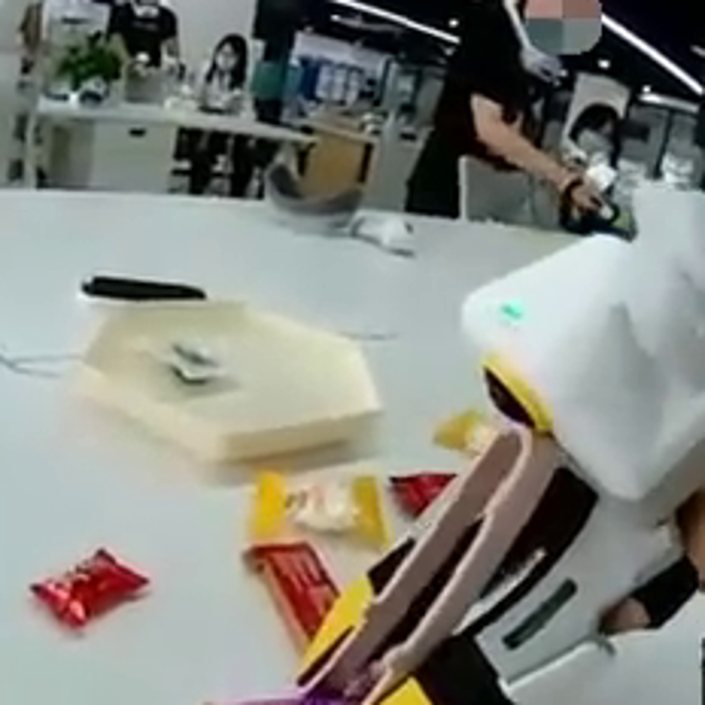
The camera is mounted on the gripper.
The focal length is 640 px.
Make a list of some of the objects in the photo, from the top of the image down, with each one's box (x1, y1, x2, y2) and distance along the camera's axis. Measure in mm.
- green potted plant: [55, 40, 125, 94]; 2813 mm
- white office chair: [459, 155, 550, 228]; 1610 mm
- beige hexagonal tray: [79, 301, 380, 462]; 477 mm
- red candy: [389, 474, 456, 520]; 376 mm
- red candy: [243, 541, 337, 650]; 283 mm
- red candy: [30, 550, 149, 629]; 255 mm

